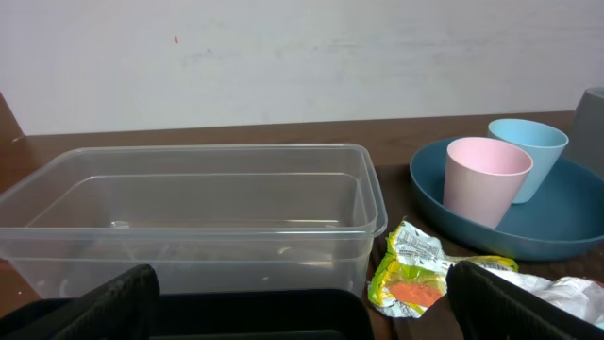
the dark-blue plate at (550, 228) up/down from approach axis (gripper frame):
Down by 12.7 centimetres.
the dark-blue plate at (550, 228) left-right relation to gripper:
Right.
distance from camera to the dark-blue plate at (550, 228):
32.7 centimetres.
